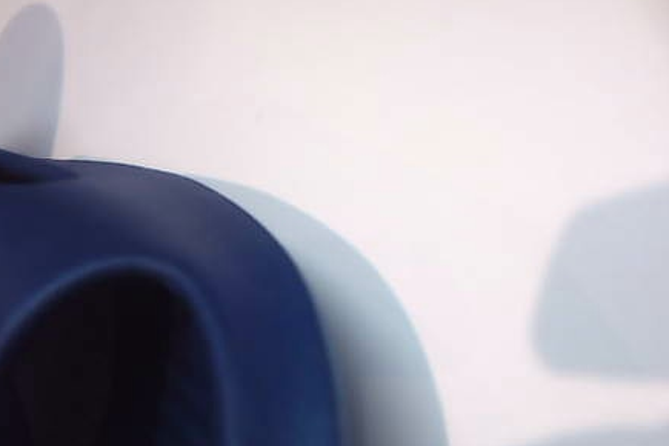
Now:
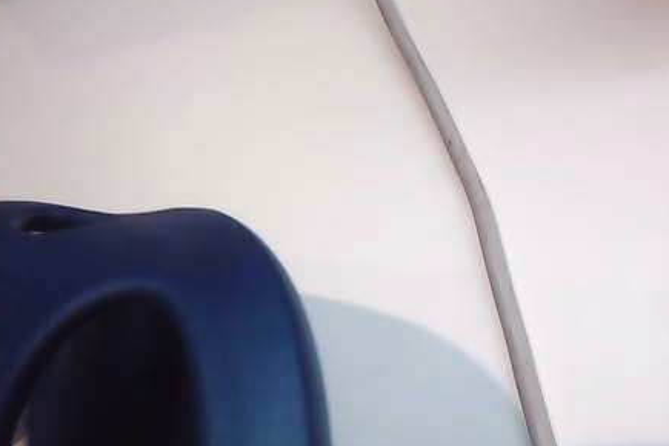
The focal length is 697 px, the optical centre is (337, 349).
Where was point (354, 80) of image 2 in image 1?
out of view
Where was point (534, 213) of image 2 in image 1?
out of view
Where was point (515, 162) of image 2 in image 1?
out of view
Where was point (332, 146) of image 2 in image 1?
out of view
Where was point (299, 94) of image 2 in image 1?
out of view
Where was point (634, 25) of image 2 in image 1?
out of view
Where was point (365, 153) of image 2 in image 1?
out of view
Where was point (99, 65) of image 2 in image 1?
out of view
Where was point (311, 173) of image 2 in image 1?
out of view
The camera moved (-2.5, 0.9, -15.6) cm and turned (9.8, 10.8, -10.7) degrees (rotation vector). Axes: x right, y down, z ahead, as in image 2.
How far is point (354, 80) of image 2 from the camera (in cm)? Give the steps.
In image 1: out of view, so can't triangulate
Estimated depth: about 33.8 cm
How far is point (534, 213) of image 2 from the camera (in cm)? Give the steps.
In image 1: out of view, so can't triangulate
Estimated depth: about 25.9 cm
